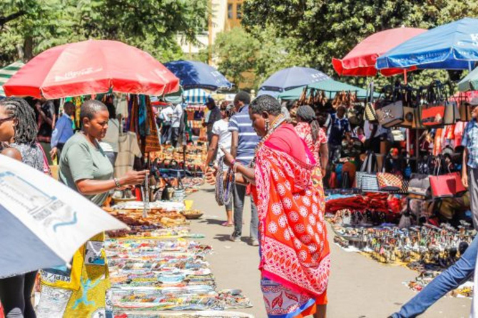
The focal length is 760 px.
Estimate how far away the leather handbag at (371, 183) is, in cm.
1184.4
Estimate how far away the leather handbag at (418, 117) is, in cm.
1157.0
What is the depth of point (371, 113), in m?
12.805
